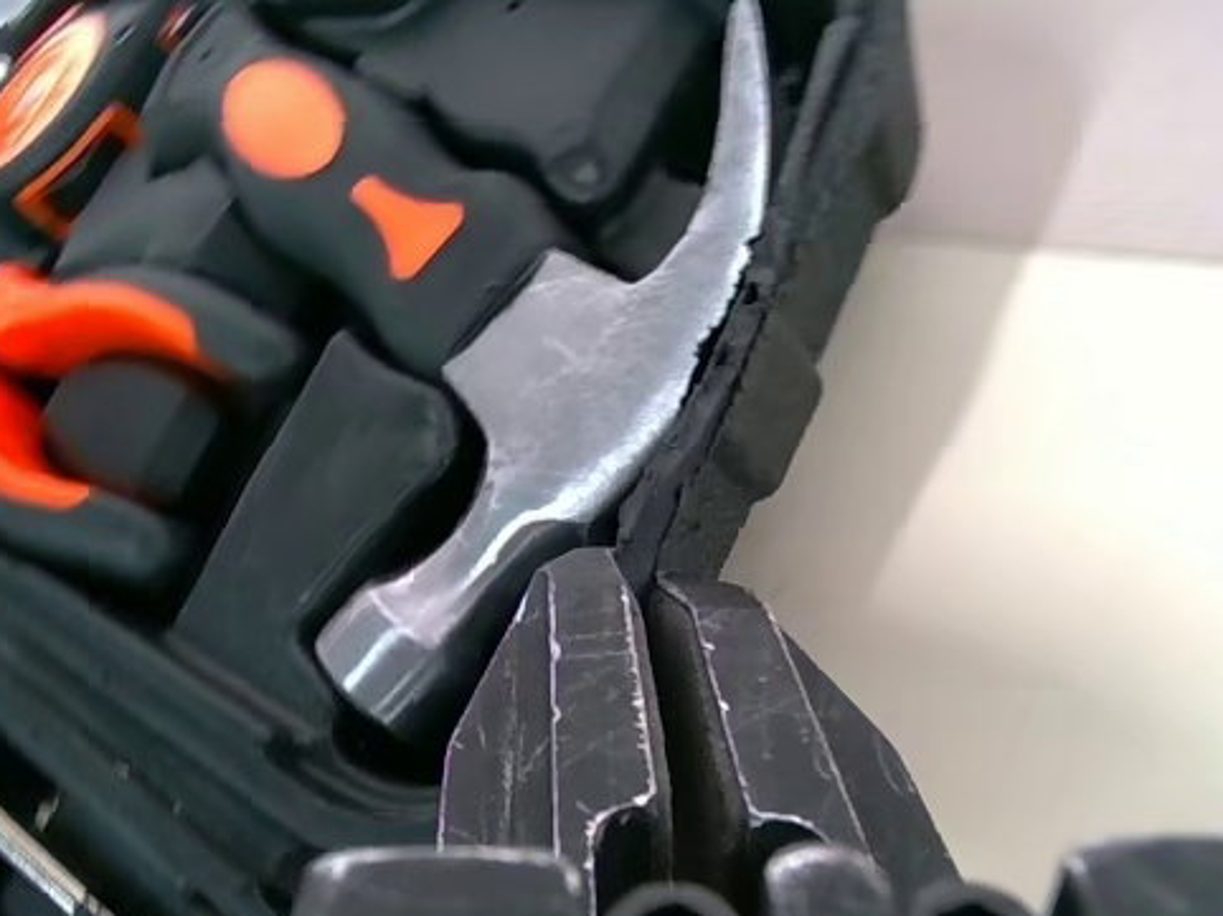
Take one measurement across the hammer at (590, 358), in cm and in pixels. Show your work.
True size ≈ 8.0 cm
Edges: (333, 681), (768, 136)
Apparent size = √((768 - 333)² + (681 - 136)²) = 697 px
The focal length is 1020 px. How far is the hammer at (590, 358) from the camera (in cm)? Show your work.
Depth = focal length · true size / apparent size = 1020 · 8.0 / 697 = 11.7 cm
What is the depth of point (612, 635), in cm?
7.8
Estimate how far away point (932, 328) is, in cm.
13.6
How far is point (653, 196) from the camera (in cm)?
13.4
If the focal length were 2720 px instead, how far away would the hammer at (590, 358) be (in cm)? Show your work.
Depth = focal length · true size / apparent size = 2720 · 8.0 / 697 = 31.2 cm
